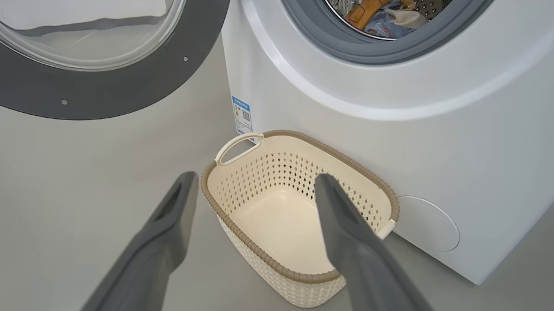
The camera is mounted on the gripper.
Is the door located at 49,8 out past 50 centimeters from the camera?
no
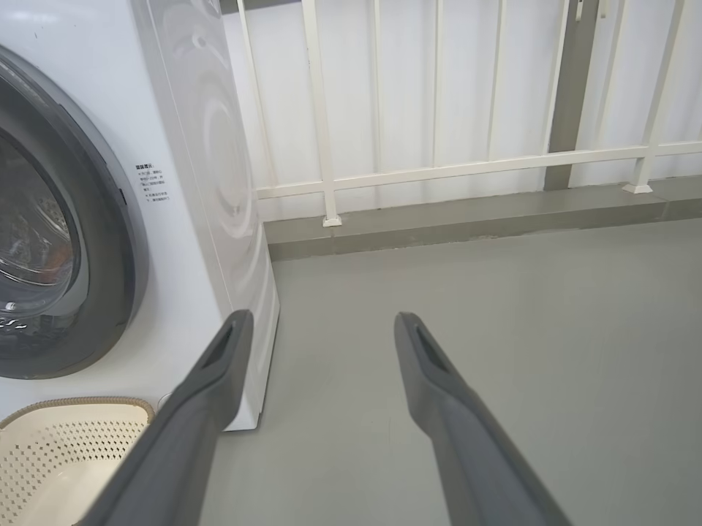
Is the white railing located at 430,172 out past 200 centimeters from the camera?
no
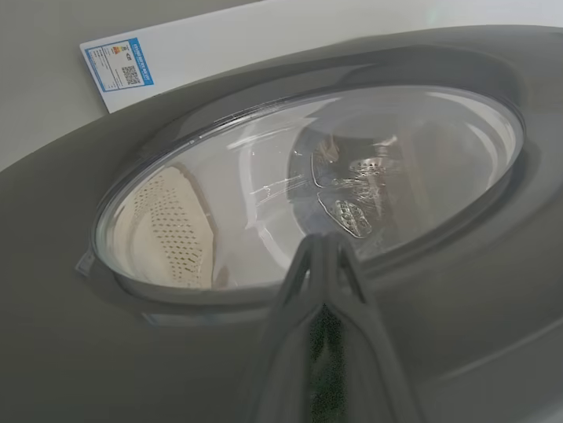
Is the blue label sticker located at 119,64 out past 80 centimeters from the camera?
no
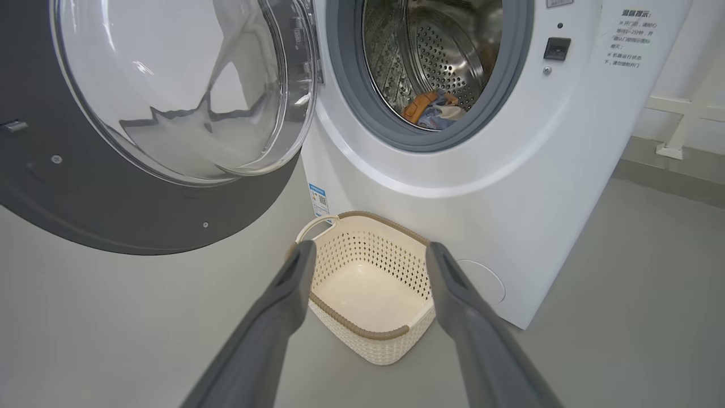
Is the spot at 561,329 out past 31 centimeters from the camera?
yes
